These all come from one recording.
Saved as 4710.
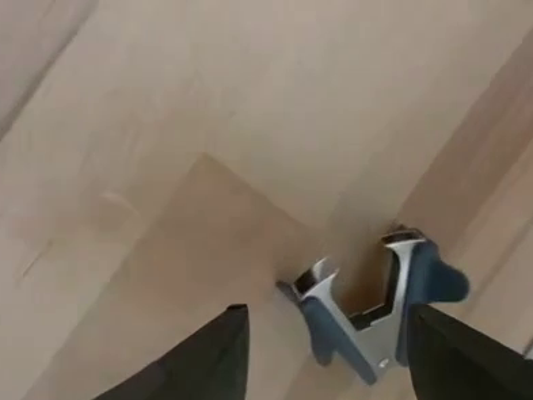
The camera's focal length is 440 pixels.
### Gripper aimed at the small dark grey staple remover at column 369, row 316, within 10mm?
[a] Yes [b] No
[b] No

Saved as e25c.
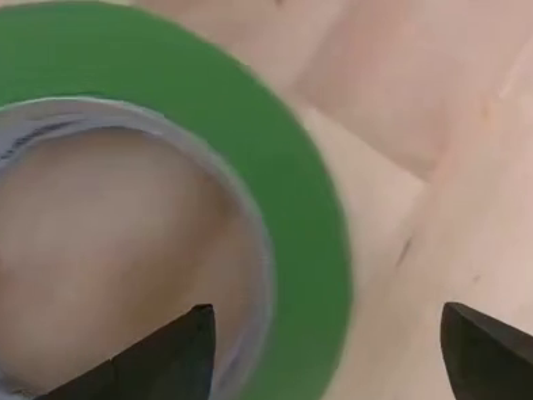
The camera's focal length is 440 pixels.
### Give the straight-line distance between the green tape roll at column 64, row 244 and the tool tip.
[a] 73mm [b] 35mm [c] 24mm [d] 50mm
[a] 73mm

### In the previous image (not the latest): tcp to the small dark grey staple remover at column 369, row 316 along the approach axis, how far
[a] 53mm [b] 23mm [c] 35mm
[c] 35mm

